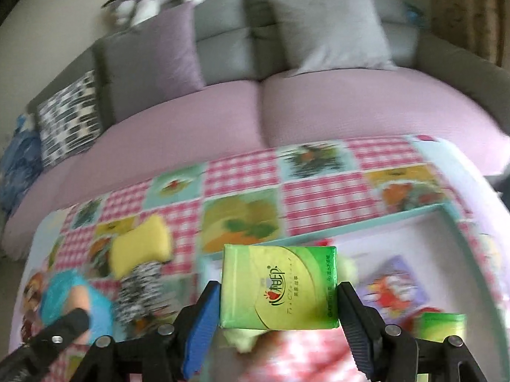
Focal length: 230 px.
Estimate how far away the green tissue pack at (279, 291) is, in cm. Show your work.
True size: about 4.4 cm
Edge pixels: (279, 330), (280, 246)
Apparent size = sqrt((280 - 279)^2 + (330 - 246)^2) = 84 px
Distance = focal length * true size / apparent size = 230 * 4.4 / 84 = 12.0 cm
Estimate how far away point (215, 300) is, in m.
0.102
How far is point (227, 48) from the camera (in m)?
0.674
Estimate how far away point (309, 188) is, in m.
0.312
